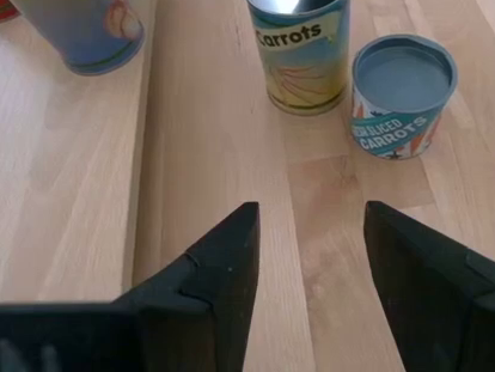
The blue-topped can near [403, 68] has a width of 0.06m.
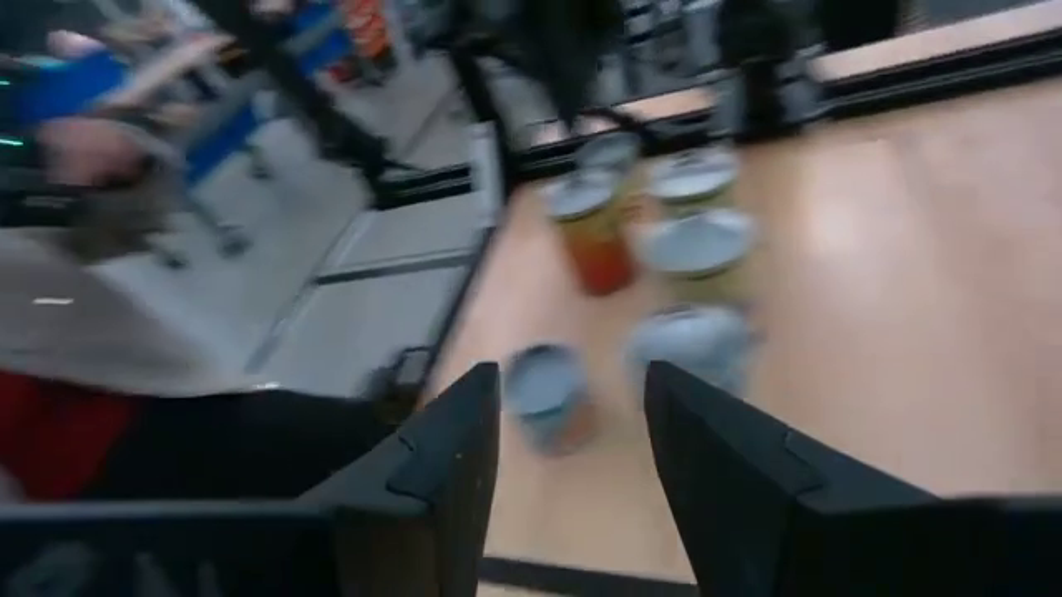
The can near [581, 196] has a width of 0.05m.
